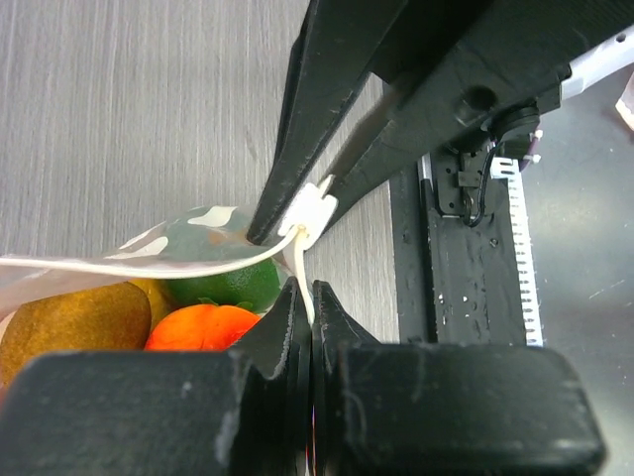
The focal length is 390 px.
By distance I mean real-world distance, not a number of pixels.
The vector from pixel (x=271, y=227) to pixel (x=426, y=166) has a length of 35 centimetres.
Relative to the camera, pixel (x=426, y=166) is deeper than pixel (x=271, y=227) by 32 centimetres.
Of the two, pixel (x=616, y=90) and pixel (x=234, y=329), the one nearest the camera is pixel (x=234, y=329).
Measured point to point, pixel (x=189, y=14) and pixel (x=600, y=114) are 53 centimetres apart.
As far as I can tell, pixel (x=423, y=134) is 10 centimetres from the camera.
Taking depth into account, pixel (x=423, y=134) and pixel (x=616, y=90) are 60 centimetres apart.
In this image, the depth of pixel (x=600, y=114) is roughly 51 centimetres.
